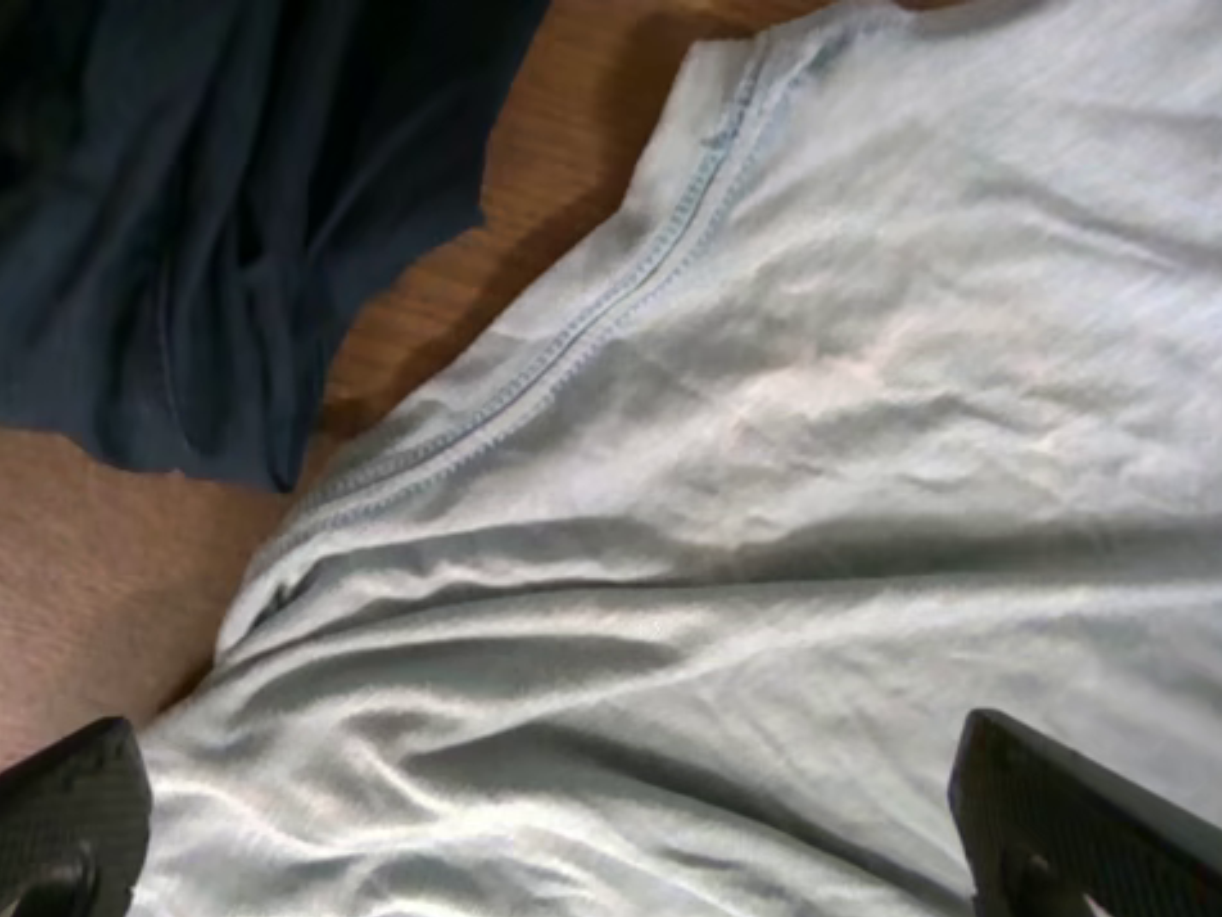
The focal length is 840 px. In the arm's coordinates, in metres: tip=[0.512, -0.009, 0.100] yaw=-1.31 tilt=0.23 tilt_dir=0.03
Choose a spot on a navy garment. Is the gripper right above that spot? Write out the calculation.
Navy garment: pixel (88, 196)
Where the gripper would land: (526, 500)
Offset right in the image ~ -0.078 m
Offset up in the image ~ 0.065 m
Image right, in the arm's axes = (cos(yaw), sin(yaw)) = (cos(-1.31), sin(-1.31)) = (0.258, -0.966)
Image up, in the arm's axes = (-sin(yaw), cos(yaw)) = (0.966, 0.258)
Move = offset right * image right + offset up * image up = -0.078 * (0.258, -0.966) + 0.065 * (0.966, 0.258) = (0.043, 0.092) m
Target = tip + move = (0.512, -0.009) + (0.043, 0.092) = (0.555, 0.083) m
Distance to move = sqrt(0.043**2 + 0.092**2) = 0.102 m
Lined up (within 0.02 m)? 0.102 >= 0.02, so no
